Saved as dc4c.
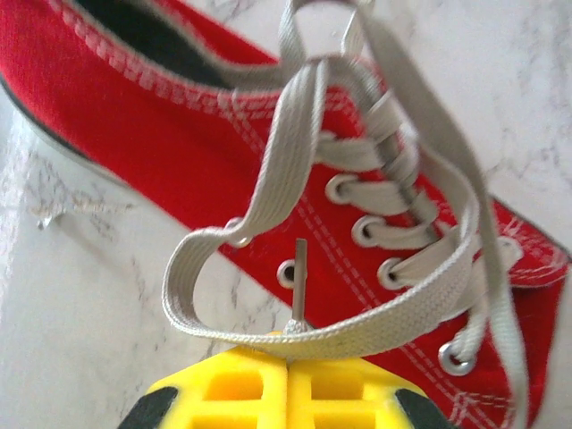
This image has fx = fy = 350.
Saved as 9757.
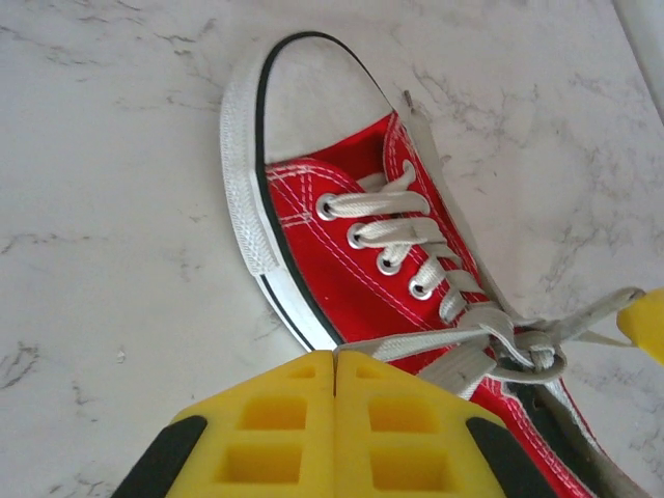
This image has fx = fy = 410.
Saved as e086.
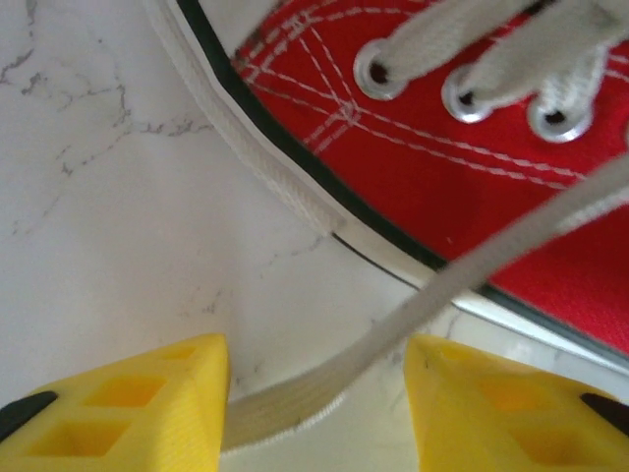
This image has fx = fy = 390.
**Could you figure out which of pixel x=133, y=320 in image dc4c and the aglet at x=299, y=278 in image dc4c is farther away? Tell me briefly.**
Pixel x=133, y=320 in image dc4c.

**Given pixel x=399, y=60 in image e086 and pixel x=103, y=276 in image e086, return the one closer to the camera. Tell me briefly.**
That would be pixel x=399, y=60 in image e086.

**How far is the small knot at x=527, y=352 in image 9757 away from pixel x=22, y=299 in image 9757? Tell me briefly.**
I get 0.159 m.

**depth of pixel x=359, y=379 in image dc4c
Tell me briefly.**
Somewhere near 0.070 m.

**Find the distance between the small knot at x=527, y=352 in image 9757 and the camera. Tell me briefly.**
The small knot at x=527, y=352 in image 9757 sits about 0.128 m away.

